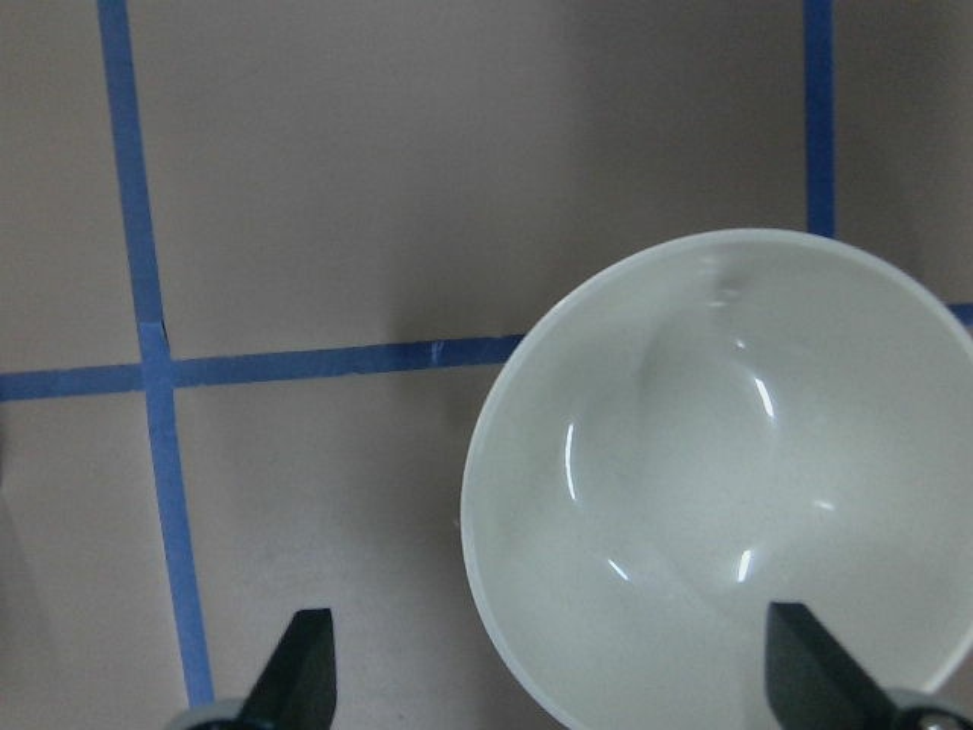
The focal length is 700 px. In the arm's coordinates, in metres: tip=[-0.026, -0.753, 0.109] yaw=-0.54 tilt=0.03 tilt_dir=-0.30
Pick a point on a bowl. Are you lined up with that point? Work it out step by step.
Bowl: at (727, 432)
Where the gripper would land: (520, 509)
Gap right in the picture: about 0.075 m
Gap up in the picture: about 0.023 m
Picture right, in the arm's axes = (cos(yaw), sin(yaw)) = (cos(-0.54), sin(-0.54)) = (0.858, -0.514)
Picture up, in the arm's axes = (-sin(yaw), cos(yaw)) = (0.514, 0.858)
Move = gap right * picture right + gap up * picture up = 0.075 * (0.858, -0.514) + 0.023 * (0.514, 0.858) = (0.076, -0.019) m
Target = tip + move = (-0.026, -0.753) + (0.076, -0.019) = (0.050, -0.772) m
Length of the move = sqrt(0.076^2 + (-0.019)^2) = 0.078 m
Lined up (within 0.02 m)? 0.078 >= 0.02, so no
